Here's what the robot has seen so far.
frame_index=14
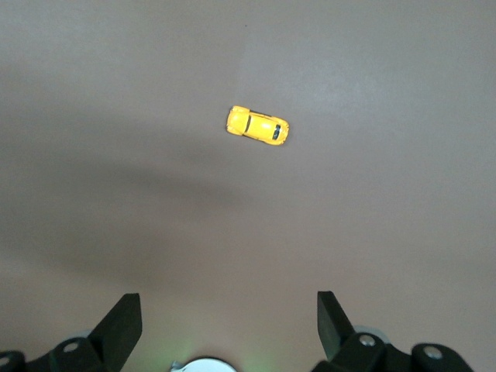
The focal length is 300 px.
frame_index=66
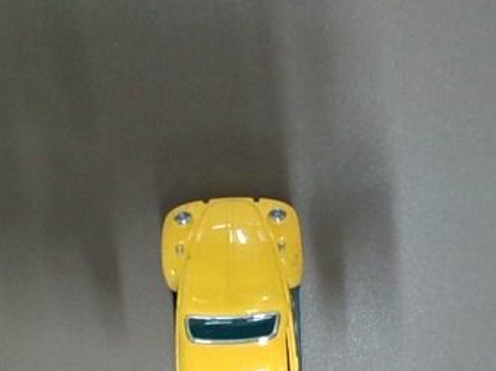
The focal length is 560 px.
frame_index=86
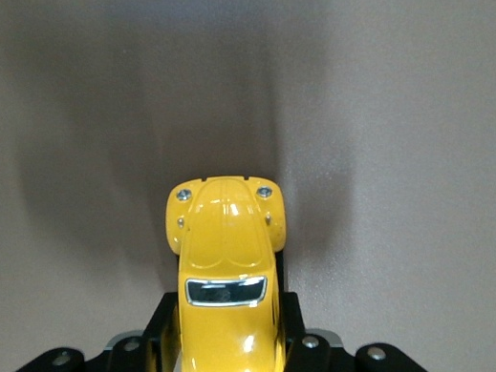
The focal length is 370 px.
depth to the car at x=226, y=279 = 0.129 m.
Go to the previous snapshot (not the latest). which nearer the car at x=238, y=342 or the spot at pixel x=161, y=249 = The car at x=238, y=342.
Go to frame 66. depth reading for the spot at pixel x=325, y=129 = 0.197 m.
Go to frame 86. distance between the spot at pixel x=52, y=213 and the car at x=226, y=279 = 0.087 m.
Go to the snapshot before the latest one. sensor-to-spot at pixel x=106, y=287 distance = 0.207 m.
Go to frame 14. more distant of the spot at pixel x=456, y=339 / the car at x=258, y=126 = The spot at pixel x=456, y=339.
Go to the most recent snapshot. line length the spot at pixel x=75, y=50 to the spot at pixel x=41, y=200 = 0.066 m.
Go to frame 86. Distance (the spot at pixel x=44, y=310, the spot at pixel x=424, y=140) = 0.186 m.
